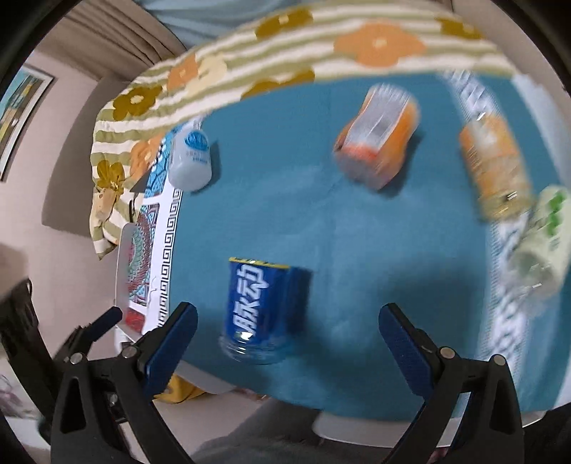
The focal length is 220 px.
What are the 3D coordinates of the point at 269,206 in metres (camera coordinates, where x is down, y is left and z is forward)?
(-0.039, 0.017, 0.227)

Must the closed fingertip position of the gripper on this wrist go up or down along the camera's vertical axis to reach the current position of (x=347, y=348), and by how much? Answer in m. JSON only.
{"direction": "down", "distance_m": 0.055}

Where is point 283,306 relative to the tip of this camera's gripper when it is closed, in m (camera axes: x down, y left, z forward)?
(0.013, 0.004, 0.040)

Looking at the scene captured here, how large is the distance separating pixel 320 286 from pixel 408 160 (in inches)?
5.68

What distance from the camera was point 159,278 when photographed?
0.293 metres

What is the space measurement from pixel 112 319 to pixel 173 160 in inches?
8.02

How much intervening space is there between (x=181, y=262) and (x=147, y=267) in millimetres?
96

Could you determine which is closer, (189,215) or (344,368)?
(344,368)

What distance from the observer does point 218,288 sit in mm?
239

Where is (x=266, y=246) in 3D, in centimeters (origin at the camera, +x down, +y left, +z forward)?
(0.3, 2.0, 22.1)

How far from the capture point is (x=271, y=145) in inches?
9.48

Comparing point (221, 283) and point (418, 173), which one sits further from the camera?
point (221, 283)

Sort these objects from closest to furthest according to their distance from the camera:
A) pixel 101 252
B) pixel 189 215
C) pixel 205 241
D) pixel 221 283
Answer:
pixel 221 283 → pixel 205 241 → pixel 189 215 → pixel 101 252

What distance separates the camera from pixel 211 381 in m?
0.220

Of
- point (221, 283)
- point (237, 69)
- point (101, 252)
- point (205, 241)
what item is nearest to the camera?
point (221, 283)

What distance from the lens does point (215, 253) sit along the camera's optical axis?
0.249m

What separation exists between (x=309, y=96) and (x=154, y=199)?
0.301 m

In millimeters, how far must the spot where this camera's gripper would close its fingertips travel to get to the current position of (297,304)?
71

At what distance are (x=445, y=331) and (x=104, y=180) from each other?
50.91 inches

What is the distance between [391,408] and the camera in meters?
0.140

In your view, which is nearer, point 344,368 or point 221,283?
point 344,368

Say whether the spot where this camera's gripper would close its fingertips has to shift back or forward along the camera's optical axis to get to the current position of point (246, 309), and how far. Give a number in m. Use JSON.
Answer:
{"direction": "forward", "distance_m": 0.030}

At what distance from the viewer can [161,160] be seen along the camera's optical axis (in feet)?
1.142

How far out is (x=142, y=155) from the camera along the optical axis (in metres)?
0.769

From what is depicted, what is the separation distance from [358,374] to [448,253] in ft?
0.424

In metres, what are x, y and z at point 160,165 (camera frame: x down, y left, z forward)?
(-0.148, 0.238, 0.346)

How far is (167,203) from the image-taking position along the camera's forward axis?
31.1cm
